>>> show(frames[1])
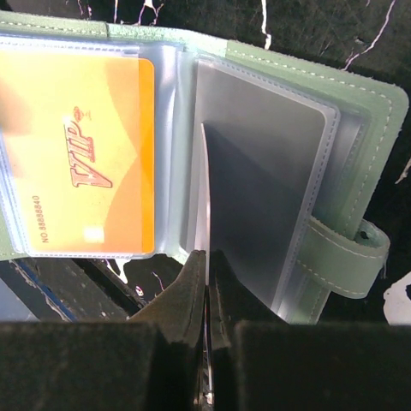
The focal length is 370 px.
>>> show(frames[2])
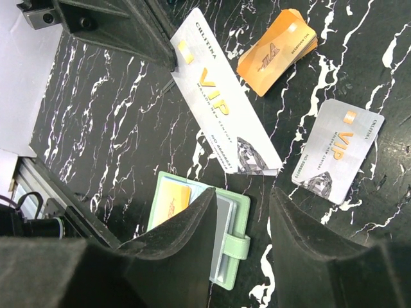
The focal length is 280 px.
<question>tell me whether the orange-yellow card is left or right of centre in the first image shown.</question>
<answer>left</answer>
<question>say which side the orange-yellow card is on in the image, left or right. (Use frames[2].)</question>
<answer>right</answer>
